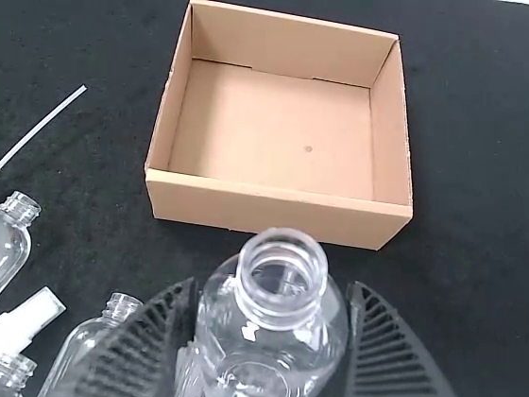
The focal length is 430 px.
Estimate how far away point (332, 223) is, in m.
0.251
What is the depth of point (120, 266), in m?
0.266
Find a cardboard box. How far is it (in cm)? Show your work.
Location: (271, 202)
Edge pixels: (160, 106), (408, 143)
Apparent size = sqrt((408 - 160)^2 + (143 - 106)^2) = 251 px
True size: about 14.9 cm
Depth = focal length * true size / apparent size = 430 * 14.9 / 251 = 25.5 cm
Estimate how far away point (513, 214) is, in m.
0.304
